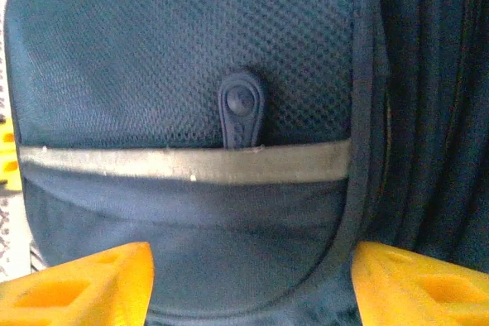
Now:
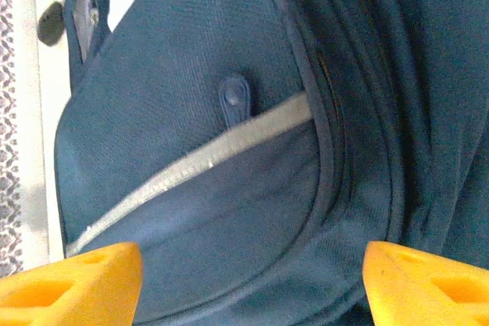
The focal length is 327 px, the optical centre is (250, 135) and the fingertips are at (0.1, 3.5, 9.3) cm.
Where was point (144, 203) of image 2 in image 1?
[113, 175]
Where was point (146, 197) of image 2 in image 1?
[116, 170]
